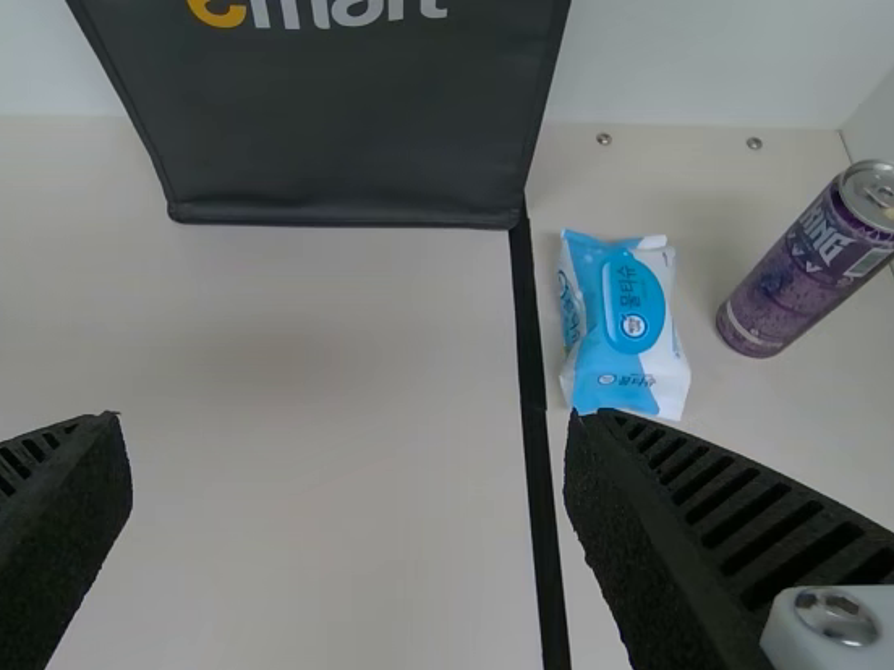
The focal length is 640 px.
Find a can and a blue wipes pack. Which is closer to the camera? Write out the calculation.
Can: pixel (854, 227), depth ≈ 36.2 cm
Blue wipes pack: pixel (624, 355), depth ≈ 43.7 cm
Comparison: 36.2 < 43.7
Answer: can
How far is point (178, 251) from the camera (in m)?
0.53
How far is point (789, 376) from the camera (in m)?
0.49
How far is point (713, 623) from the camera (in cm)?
6.7
